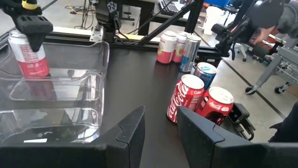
Input: Along the approach axis, how far is the can at [30, 58] ahead of the jaws, in centimetres? No need to be exact. Digits only.
Output: 28
Input: The can at [30, 58] on the left side of the tool?
Output: Yes.
